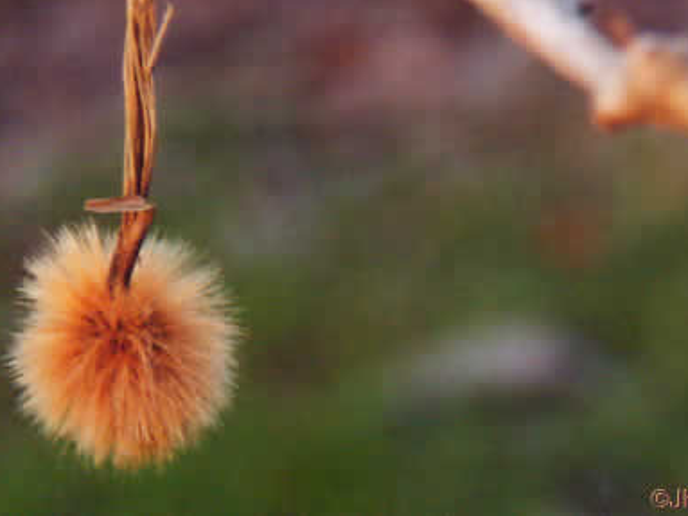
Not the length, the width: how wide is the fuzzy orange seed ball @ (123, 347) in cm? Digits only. 2.9
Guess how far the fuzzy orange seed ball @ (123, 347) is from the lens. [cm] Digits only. 21.4
